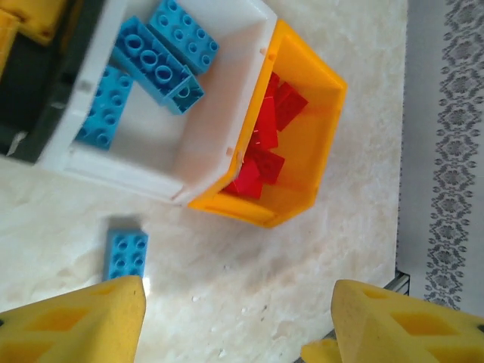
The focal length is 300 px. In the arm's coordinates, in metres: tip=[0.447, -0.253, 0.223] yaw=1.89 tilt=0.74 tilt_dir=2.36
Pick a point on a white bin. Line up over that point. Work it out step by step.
White bin: pixel (205, 144)
Spot straight below the gripper: (85, 196)
Error right in the image ≈ 0.090 m
Error up in the image ≈ 0.045 m
Image right, in the arm's axes = (cos(yaw), sin(yaw)) = (cos(1.89), sin(1.89)) = (-0.314, 0.949)
Image up, in the arm's axes = (-sin(yaw), cos(yaw)) = (-0.949, -0.314)
Move = error right × image right + error up × image up = 0.090 × (-0.314, 0.949) + 0.045 × (-0.949, -0.314) = (-0.071, 0.071) m
New position = tip + move = (0.447, -0.253) + (-0.071, 0.071) = (0.376, -0.182) m
Distance to move = √((-0.071)² + 0.071²) = 0.100 m
Lined up already (within 0.02 m)? 0.100 ≥ 0.02, so no
